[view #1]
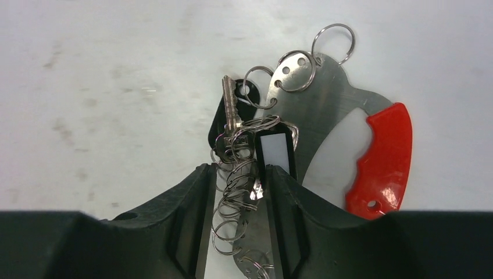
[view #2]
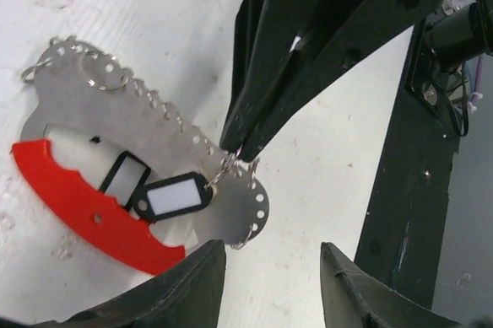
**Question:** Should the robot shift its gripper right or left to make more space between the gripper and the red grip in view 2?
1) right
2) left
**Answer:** 1

